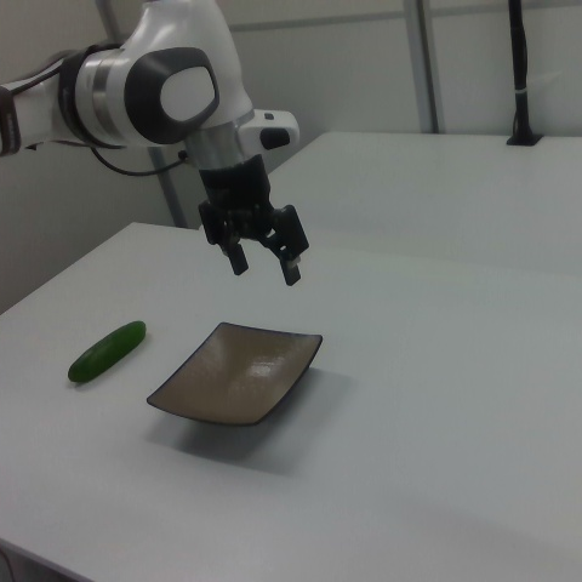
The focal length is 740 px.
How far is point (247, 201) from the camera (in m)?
0.85
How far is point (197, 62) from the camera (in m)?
0.73
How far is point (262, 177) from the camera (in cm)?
86.0
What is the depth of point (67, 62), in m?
0.75
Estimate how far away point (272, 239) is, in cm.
88.4
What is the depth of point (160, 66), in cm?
70.1
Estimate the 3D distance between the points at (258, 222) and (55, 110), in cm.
24.9
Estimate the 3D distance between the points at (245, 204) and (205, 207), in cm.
9.1
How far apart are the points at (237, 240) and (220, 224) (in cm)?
3.0
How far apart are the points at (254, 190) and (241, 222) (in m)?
0.05
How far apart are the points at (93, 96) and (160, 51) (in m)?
0.08
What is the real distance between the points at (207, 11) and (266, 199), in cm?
21.6
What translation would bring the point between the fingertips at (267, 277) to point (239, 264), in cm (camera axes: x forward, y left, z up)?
1.7, 3.9, 1.6
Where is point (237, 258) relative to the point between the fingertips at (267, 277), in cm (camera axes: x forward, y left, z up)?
1.2, 4.1, 2.4
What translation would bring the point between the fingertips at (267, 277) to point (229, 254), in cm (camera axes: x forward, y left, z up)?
0.0, 4.8, 3.0
